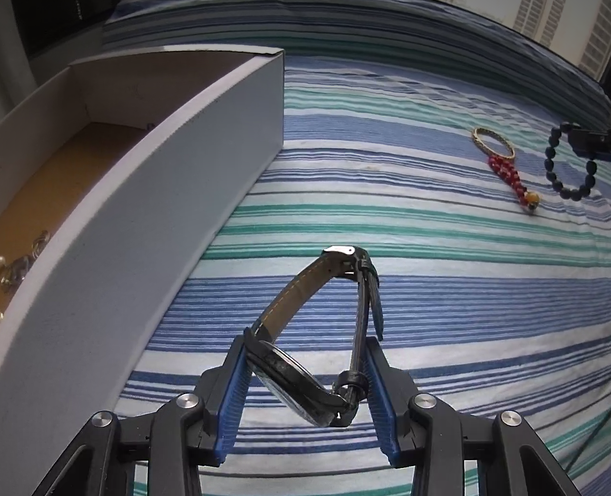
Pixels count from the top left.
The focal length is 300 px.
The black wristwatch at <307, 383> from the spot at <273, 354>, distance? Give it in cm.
1.7
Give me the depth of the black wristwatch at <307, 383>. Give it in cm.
8.5
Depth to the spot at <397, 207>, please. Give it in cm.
24.0
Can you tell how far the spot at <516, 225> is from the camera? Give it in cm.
24.0
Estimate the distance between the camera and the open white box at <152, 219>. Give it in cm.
13.9
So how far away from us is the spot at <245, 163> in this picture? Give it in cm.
21.6
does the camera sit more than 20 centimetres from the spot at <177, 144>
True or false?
False
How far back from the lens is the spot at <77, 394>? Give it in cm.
10.5
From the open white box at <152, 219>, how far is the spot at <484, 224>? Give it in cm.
26.1
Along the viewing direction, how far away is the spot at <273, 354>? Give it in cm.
9.6
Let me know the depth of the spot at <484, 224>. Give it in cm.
23.7
